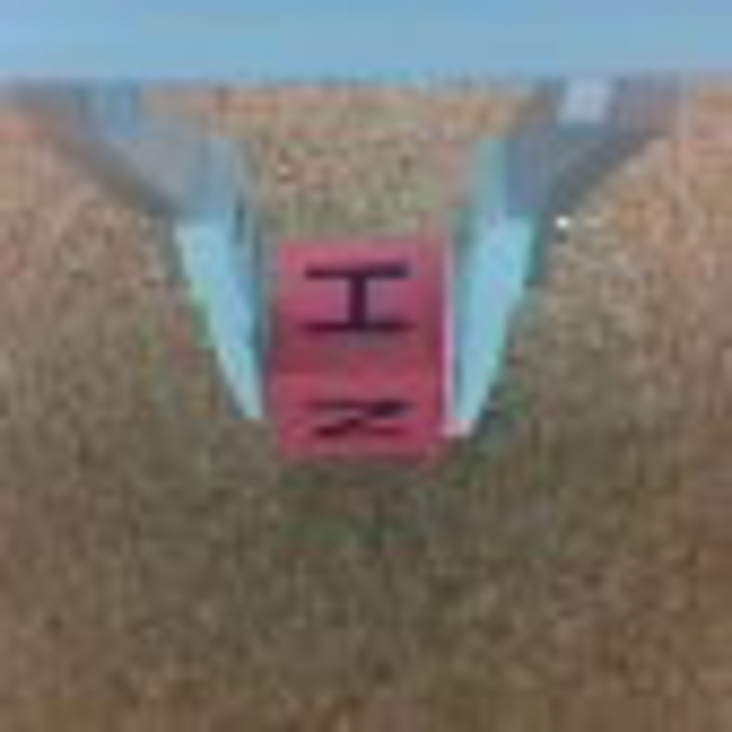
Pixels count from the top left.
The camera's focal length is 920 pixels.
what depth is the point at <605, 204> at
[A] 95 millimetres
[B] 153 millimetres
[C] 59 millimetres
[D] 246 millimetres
[D]
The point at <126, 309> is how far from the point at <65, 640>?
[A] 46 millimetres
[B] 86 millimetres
[B]
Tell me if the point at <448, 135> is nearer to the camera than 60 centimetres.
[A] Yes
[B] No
[A]
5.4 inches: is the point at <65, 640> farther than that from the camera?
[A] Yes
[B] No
[A]
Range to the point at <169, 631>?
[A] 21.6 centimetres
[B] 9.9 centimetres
[A]
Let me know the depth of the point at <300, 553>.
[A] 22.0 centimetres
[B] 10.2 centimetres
[A]
